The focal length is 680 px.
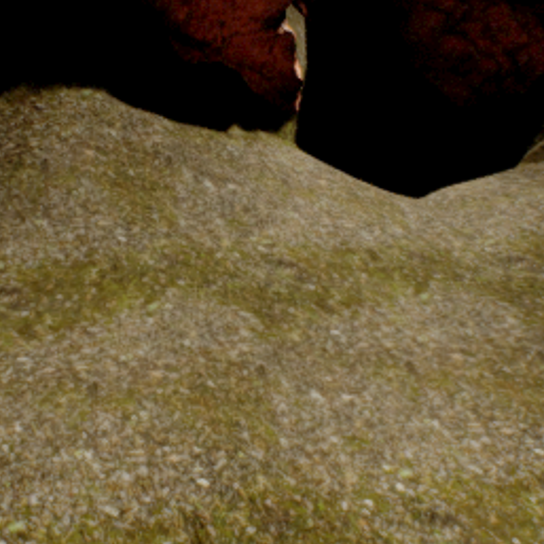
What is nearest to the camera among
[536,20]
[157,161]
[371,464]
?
[371,464]

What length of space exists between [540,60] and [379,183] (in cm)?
426

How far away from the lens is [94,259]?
7.26 m

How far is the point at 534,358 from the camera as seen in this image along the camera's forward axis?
7377 millimetres

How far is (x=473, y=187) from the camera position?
35.0ft

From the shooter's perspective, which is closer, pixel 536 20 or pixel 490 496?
pixel 490 496

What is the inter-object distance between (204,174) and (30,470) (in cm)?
444

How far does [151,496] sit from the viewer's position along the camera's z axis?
5.13 meters

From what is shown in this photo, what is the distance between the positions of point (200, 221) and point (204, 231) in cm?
17

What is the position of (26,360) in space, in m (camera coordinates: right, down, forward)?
(-2.23, 0.79, 5.99)

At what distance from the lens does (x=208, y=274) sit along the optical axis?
7.35m

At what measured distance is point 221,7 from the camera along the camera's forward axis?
376 inches

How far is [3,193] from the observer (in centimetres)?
760

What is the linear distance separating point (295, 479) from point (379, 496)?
0.68 metres

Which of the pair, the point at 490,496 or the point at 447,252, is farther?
the point at 447,252

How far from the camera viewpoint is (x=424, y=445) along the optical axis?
613 centimetres

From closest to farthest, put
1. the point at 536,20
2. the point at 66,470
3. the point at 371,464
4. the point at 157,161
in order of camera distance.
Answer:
the point at 66,470 → the point at 371,464 → the point at 157,161 → the point at 536,20

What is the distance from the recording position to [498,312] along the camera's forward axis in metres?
7.88

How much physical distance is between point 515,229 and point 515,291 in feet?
4.25

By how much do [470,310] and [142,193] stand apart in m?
4.00

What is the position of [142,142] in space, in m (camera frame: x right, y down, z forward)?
(-1.68, -1.67, 8.46)

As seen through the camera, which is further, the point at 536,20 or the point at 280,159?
the point at 536,20

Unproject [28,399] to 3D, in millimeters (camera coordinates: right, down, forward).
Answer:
(-2060, 1051, 5601)
